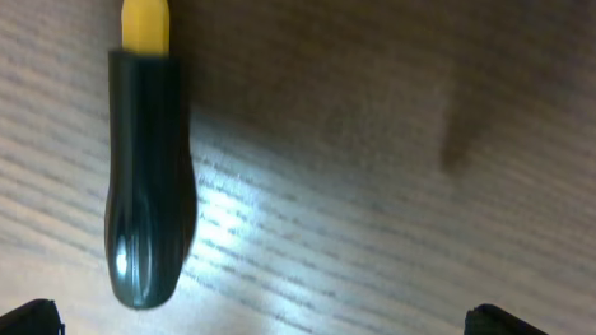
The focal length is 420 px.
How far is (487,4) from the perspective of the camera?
112 millimetres

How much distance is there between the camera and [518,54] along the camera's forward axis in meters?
0.12

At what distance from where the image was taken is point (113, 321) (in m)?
0.14

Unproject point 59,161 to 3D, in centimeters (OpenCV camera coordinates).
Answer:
(-7.5, -0.2, 12.3)

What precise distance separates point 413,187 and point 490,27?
4.8cm

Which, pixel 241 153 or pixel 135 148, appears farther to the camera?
pixel 241 153

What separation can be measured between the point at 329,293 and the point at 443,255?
0.129 feet

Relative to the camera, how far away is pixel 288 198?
0.422 ft

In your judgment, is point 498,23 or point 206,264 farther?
point 206,264

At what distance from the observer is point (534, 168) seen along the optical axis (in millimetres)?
127

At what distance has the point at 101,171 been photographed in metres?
0.12

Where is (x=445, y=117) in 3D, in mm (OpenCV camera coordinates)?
(41, -14, 121)

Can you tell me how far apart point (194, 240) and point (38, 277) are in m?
0.06

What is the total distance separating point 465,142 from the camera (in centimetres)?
12.4

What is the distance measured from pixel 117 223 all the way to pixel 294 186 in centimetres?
5.2

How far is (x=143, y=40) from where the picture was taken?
0.324ft

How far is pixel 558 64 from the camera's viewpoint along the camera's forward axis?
117mm

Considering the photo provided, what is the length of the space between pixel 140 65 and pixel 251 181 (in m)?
0.05

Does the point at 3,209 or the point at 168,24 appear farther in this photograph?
the point at 3,209

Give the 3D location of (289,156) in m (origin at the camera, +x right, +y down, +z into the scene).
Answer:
(-0.003, -0.003, 0.124)
